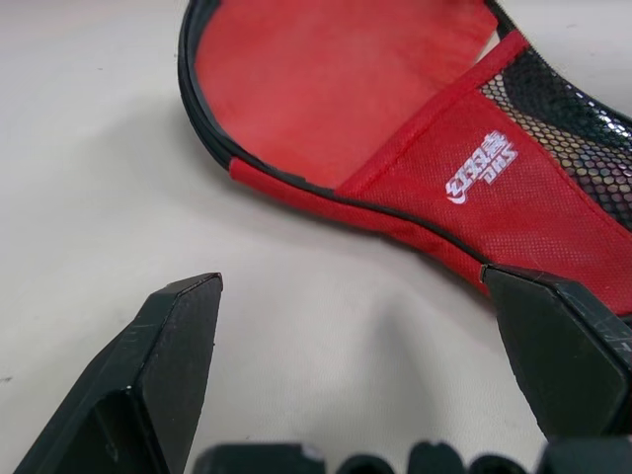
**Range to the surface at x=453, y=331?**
About 134 mm.

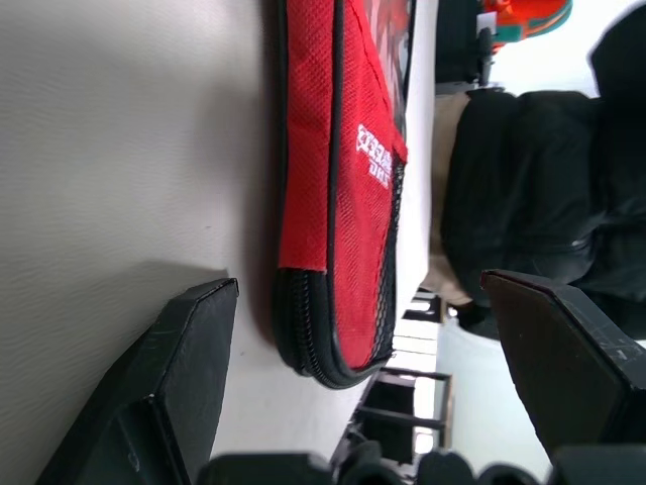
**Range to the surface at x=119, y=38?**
About 76 mm.

